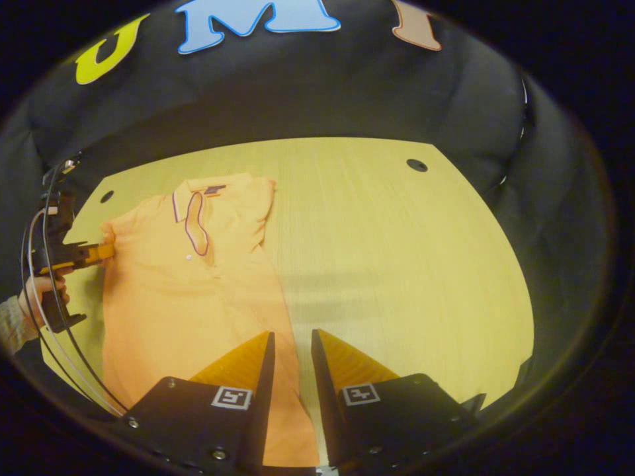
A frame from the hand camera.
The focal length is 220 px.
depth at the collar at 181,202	33.9cm
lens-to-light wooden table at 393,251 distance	28.5cm
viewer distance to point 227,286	23.6cm
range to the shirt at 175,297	22.0cm
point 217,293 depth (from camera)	23.1cm
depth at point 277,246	28.6cm
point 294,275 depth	25.9cm
